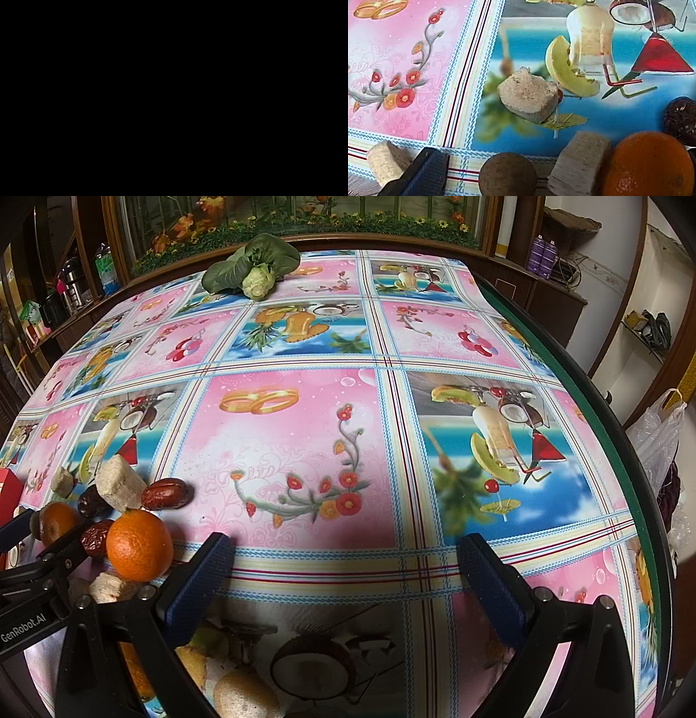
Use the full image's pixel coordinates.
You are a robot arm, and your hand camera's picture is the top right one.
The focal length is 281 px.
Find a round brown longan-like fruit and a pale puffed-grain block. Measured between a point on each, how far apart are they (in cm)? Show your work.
Round brown longan-like fruit: at (508, 182), depth ~ 9.0 cm
Pale puffed-grain block: at (579, 168), depth ~ 9.1 cm
Offset in the image plane ~ 2.5 cm
Depth offset = 9.1 - 9.0 = 0.1 cm
Total distance = sqrt(offset in the image plane**2 + depth offset**2) = sqrt(2.5**2 + 0.1**2) = 2.5 cm
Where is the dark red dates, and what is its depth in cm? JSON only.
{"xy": [687, 122], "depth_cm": 11.0}
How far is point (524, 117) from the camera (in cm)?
12.2
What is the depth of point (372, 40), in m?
0.155
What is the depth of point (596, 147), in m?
0.097
